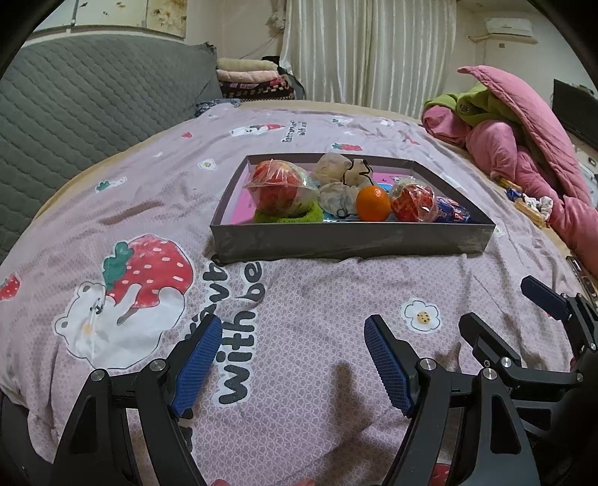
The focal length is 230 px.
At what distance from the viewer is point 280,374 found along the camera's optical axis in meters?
0.126

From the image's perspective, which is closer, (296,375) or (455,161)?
(296,375)

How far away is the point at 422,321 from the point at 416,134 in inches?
31.12

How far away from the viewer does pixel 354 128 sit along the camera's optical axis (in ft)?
2.141

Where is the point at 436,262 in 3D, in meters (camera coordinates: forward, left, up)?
(0.196, -0.139, -0.006)

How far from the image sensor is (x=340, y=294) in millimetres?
175

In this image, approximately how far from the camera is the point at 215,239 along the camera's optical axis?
0.185 metres

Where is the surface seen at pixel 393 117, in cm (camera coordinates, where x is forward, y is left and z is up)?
(109.3, -57.8, 82.0)

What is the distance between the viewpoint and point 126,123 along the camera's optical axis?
1.918ft

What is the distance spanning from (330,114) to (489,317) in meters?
0.907

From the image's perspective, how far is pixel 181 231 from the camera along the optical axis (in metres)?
0.228

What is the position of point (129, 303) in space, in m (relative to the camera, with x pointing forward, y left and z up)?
(0.156, 0.141, -0.040)

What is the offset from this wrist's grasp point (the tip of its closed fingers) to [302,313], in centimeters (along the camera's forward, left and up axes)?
(3.4, -0.5, -0.7)

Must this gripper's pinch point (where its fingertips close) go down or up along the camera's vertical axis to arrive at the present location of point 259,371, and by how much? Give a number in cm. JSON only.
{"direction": "down", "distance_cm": 3.5}

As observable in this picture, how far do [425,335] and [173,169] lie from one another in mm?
441

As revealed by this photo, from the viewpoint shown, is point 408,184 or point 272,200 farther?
point 408,184

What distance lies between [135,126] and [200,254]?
33.89 inches

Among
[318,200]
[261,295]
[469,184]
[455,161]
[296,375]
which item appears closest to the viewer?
[296,375]

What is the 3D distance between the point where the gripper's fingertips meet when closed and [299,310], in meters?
0.036

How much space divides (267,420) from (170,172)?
401 mm

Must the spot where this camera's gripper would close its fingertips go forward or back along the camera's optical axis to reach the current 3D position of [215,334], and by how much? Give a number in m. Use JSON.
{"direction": "back", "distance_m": 0.022}

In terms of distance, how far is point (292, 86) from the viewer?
2.033 metres

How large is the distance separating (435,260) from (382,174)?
0.735ft

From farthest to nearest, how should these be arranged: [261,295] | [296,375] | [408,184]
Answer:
[408,184]
[261,295]
[296,375]

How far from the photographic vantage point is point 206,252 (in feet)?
0.649

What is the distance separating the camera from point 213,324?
0.355 feet
